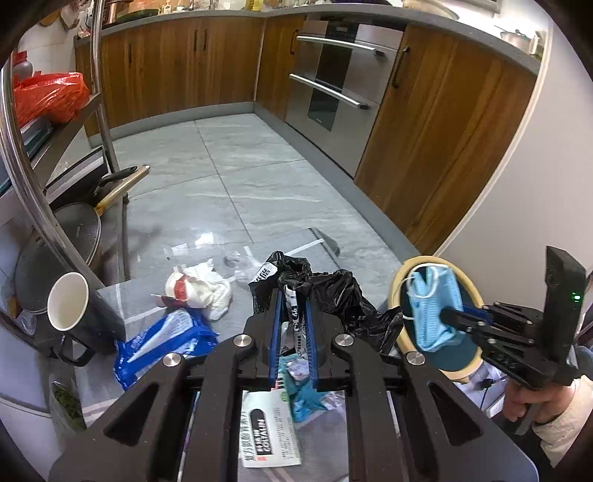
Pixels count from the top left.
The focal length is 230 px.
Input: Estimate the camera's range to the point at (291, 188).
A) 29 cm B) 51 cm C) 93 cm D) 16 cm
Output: C
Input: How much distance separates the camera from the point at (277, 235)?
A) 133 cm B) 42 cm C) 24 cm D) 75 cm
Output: D
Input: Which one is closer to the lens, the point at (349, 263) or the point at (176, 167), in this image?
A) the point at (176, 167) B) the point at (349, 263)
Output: B
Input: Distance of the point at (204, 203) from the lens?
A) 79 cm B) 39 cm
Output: A
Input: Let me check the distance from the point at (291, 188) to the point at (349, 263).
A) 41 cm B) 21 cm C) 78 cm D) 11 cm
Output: A
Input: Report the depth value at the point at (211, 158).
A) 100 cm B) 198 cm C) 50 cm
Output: A
